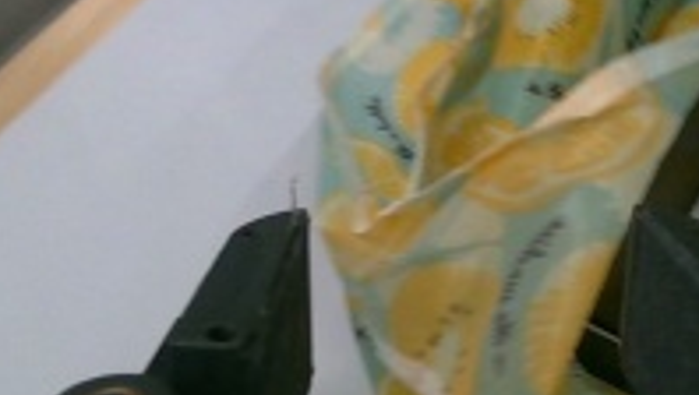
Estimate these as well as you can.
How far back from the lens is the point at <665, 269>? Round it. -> 3 inches
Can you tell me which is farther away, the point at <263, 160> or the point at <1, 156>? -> the point at <1, 156>
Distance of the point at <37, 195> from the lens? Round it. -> 15 inches
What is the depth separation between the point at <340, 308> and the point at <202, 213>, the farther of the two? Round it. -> 2 inches
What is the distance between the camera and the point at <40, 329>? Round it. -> 13 inches
